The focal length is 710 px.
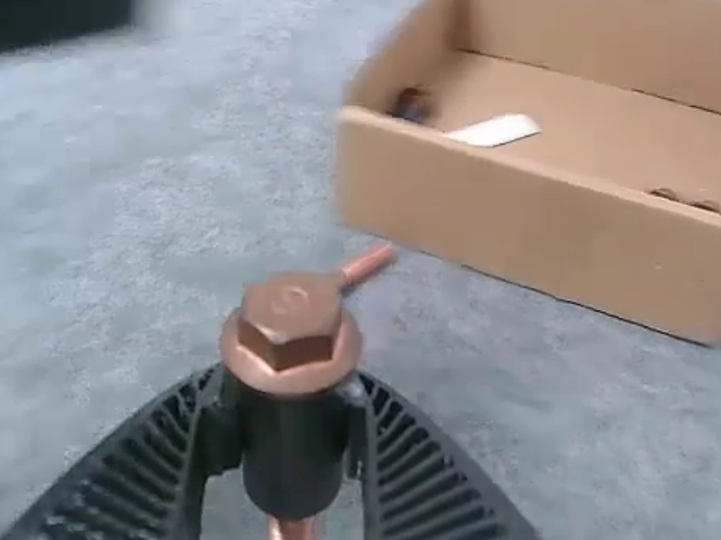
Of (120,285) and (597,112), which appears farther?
(597,112)

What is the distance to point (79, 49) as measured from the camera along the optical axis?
0.452 m

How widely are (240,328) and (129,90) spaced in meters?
0.351

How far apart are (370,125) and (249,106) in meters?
0.139

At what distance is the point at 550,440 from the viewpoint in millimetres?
285

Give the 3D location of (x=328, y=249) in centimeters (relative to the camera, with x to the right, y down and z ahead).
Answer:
(-1.6, -1.0, 34.6)

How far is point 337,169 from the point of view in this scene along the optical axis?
1.093 ft

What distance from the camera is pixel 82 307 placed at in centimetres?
31.6

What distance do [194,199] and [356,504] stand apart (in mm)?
181

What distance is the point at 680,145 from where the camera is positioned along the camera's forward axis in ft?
1.335

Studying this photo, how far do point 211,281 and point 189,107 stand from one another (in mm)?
136

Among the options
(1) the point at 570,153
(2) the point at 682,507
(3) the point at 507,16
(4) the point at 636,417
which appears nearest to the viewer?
(2) the point at 682,507

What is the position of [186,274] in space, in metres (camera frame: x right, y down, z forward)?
(-0.082, 0.002, 0.331)

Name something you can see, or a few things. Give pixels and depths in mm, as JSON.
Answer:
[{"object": "cardboard box", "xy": [553, 233], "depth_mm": 305}, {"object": "loose bolt", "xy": [364, 262], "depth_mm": 332}, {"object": "copper bolt", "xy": [288, 329], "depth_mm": 111}]

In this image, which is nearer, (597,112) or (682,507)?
(682,507)

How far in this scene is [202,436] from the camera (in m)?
0.113

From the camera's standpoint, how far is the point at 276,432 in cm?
12.0

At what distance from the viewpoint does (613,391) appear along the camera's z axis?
0.301 m
